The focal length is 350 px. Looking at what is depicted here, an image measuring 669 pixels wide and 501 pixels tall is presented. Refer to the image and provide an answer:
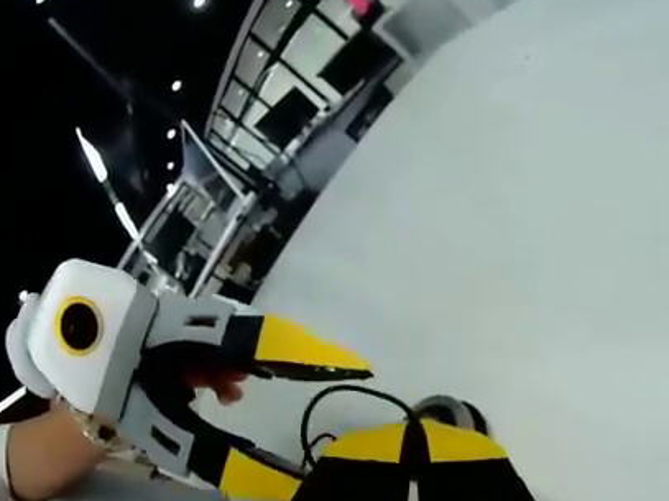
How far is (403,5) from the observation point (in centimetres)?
134.5

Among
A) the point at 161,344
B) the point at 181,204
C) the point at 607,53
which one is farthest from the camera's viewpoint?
the point at 181,204

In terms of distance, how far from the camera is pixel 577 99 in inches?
8.34

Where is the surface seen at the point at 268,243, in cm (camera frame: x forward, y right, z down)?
(381.2, -73.3, -7.1)

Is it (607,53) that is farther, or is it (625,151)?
(607,53)

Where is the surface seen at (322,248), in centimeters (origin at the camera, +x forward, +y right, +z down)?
(47.6, -1.6, -0.2)

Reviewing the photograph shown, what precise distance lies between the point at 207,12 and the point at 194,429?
3920 millimetres

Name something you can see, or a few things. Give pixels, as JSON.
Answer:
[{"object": "black rubber ring", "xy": [347, 401]}]

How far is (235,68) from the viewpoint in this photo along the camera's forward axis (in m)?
4.029

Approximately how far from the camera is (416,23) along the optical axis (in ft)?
4.634

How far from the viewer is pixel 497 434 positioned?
12.0cm

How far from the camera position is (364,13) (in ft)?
6.507

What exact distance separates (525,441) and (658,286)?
0.085 metres

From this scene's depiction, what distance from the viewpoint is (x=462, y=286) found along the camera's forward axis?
7.87 inches

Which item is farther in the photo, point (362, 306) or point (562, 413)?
point (362, 306)

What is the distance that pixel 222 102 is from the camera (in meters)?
4.650

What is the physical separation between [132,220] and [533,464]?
5.749 meters

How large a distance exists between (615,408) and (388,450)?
0.280 feet
